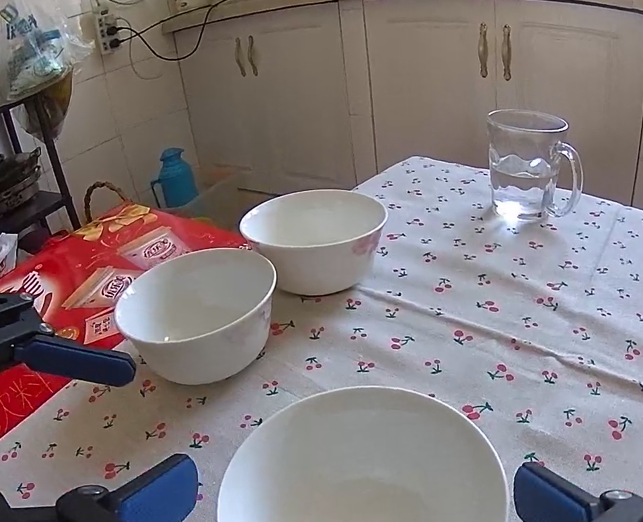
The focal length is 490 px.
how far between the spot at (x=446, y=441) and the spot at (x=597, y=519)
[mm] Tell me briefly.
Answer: The spot at (x=446, y=441) and the spot at (x=597, y=519) are 120 mm apart.
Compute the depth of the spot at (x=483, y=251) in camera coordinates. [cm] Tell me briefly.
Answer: In this image, the depth of the spot at (x=483, y=251) is roughly 42.1 cm.
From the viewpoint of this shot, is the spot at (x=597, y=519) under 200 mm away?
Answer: yes
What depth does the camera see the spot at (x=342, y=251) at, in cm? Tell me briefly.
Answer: Looking through the camera, the spot at (x=342, y=251) is about 34.3 cm away.
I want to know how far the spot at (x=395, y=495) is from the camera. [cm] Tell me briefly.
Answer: Measured from the camera, the spot at (x=395, y=495) is 19.4 cm away.
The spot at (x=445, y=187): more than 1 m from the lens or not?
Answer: no
